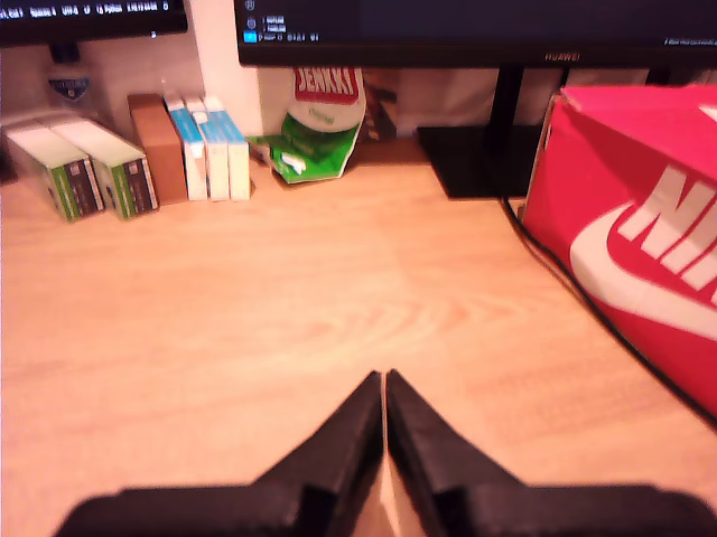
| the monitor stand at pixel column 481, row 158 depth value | 53.5 cm |
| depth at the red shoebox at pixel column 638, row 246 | 30.2 cm |
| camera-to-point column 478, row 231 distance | 42.7 cm |
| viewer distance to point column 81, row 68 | 49.7 cm |
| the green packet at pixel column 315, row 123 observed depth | 52.6 cm |
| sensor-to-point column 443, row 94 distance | 58.2 cm |
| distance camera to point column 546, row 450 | 25.0 cm |
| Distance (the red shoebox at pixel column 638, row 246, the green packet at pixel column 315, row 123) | 34.2 cm |
